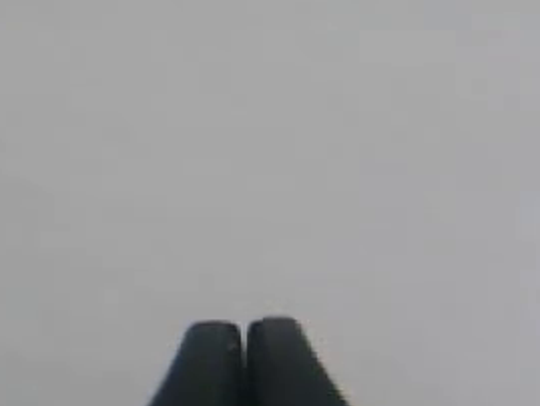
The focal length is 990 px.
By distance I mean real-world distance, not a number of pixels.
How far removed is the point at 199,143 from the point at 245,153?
12mm

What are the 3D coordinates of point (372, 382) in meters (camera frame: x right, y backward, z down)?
(0.026, -0.257, 0.045)

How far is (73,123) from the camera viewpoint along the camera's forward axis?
24.4 centimetres

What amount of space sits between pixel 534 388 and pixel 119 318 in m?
0.109

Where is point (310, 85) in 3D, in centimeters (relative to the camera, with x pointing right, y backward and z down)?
(1.0, -25.5, -3.0)

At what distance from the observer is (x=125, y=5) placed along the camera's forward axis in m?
0.248

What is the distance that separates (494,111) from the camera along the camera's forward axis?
0.263 meters

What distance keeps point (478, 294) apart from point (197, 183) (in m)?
0.078

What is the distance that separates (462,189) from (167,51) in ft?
0.278

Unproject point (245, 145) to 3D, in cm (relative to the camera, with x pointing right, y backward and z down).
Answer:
(-0.6, -25.2, -1.5)

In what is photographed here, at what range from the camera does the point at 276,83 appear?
254 millimetres

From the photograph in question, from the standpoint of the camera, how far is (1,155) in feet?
0.792

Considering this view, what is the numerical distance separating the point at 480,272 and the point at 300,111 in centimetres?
6.3

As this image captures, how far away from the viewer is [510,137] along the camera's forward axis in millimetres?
264

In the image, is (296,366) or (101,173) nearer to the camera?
(296,366)

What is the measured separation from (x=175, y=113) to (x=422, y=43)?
6.8 cm

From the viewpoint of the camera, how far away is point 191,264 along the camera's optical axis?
248 mm

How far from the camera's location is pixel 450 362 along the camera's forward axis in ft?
0.855

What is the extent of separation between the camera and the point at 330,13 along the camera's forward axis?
25.6 centimetres
